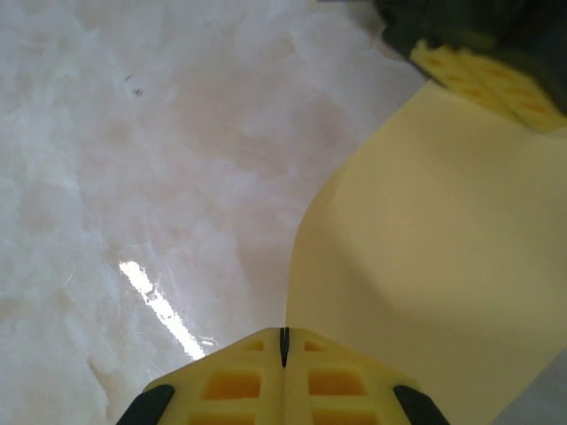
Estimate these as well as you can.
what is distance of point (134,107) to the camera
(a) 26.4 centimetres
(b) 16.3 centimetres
b

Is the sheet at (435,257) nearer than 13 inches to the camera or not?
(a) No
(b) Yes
b

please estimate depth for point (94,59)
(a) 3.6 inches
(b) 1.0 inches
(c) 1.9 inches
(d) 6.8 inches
d

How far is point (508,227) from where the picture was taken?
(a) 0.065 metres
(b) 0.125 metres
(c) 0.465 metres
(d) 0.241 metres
b

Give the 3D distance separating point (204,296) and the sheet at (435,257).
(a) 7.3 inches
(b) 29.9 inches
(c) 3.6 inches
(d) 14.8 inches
c

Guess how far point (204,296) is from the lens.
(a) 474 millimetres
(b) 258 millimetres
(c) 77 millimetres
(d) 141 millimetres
d

